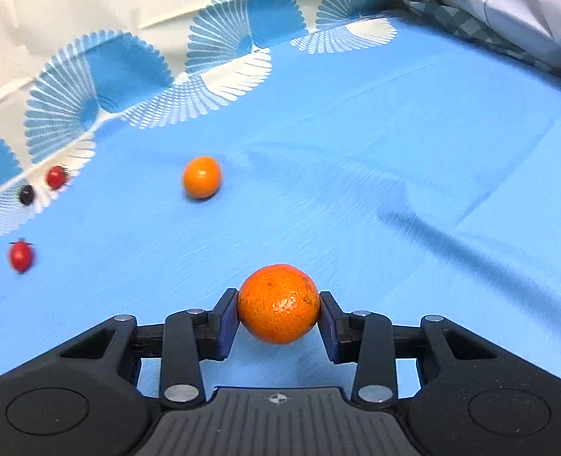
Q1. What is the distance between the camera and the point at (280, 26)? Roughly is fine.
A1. Roughly 551 mm from the viewpoint.

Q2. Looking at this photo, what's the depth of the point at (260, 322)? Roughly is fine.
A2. Its depth is about 123 mm.

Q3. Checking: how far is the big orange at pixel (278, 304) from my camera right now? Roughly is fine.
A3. Maybe 122 mm.

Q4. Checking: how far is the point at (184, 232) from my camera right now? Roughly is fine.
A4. That's 266 mm.

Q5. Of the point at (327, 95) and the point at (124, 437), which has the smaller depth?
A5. That would be the point at (124, 437).

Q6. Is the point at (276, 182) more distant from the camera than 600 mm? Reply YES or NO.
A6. NO

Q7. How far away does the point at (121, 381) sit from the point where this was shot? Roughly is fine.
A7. Close to 58 mm.

